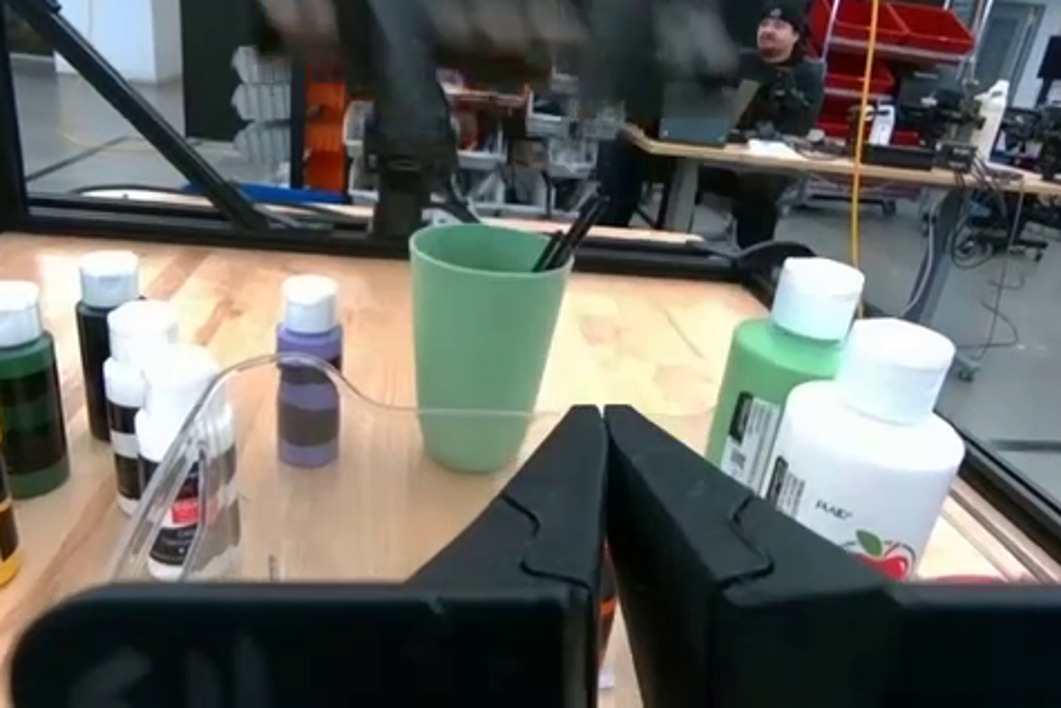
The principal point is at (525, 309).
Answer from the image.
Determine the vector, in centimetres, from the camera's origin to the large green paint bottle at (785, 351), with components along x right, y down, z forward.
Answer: (8.9, 1.4, 25.2)
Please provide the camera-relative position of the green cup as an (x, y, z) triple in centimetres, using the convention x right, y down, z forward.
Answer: (-2.1, -0.4, 34.0)
